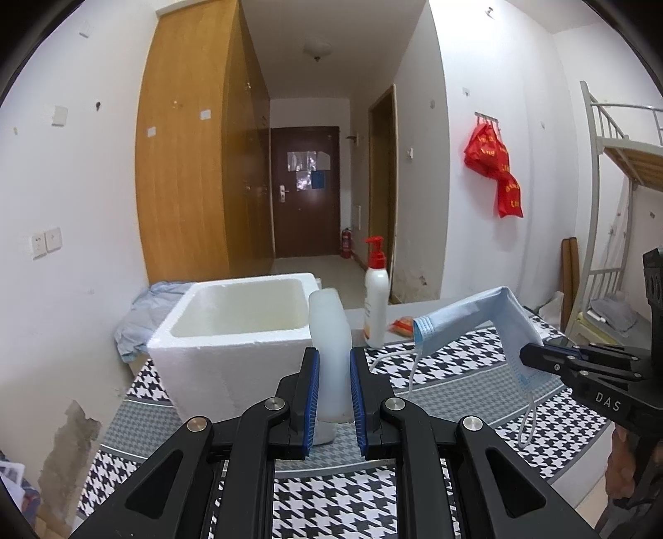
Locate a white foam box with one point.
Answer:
[232, 331]

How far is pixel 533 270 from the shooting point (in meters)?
1.570

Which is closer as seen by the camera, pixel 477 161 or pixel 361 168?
pixel 477 161

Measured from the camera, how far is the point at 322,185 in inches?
143.81

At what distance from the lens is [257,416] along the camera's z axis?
2.86 inches

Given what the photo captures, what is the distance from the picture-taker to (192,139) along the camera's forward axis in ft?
3.531

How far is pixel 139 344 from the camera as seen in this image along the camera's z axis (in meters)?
0.908

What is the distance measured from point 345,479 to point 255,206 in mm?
2459

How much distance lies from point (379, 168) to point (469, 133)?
1.529 metres

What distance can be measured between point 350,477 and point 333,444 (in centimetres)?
5.2

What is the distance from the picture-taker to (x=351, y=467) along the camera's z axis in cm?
23.7

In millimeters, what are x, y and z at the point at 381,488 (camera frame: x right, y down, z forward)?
(51, 214, 207)

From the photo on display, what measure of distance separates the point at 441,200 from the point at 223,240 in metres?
1.304

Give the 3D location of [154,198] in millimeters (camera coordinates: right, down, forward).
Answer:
(-1043, -524, 1153)

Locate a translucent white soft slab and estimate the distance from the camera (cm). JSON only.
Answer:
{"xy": [329, 331], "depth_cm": 14.0}

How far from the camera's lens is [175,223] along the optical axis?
123.5 centimetres

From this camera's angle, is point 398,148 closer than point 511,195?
No

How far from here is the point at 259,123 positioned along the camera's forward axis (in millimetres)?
2313

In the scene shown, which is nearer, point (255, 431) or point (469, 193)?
point (255, 431)
